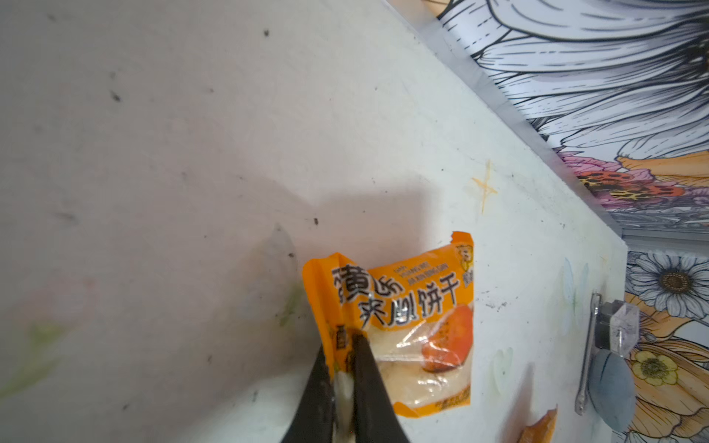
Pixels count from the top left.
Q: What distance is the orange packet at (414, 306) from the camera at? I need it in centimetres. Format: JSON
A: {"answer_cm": 9.3}
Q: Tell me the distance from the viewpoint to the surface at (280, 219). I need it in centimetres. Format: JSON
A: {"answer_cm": 9.2}
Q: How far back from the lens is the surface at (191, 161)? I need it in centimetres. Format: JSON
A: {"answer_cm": 7.6}
